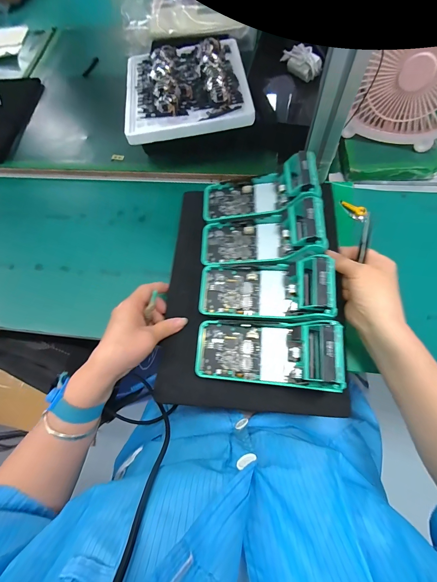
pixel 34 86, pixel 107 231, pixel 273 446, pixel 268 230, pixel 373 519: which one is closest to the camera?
pixel 373 519

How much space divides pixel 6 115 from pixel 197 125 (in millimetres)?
495

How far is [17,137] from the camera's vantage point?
1.802ft

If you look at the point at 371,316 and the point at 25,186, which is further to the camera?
the point at 25,186

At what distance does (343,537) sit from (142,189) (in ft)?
1.72

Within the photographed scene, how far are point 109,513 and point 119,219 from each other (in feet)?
1.36

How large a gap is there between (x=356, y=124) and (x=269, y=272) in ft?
1.05

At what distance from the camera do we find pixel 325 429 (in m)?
0.42

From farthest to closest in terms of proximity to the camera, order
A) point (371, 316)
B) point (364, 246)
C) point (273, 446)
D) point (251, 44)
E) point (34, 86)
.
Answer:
point (34, 86) → point (251, 44) → point (364, 246) → point (371, 316) → point (273, 446)

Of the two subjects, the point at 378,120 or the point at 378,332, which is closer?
the point at 378,332

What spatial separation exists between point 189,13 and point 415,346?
74.0cm

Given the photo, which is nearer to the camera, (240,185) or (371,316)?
(371,316)

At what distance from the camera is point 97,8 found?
0.90 m

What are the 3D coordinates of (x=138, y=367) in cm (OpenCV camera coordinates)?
(-15.2, 14.6, 50.3)

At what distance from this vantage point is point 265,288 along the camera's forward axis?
14.38 inches

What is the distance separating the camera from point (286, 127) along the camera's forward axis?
0.49m

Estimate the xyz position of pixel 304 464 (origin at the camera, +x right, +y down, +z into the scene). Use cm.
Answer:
(8.1, 16.4, 25.0)

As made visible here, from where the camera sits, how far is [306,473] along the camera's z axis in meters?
0.24

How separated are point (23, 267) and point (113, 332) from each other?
0.26 m

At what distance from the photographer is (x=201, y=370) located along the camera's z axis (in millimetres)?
341

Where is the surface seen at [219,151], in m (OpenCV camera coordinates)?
(0.002, -0.275, 0.519)

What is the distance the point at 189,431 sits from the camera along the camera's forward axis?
377 millimetres

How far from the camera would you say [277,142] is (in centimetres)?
49.9
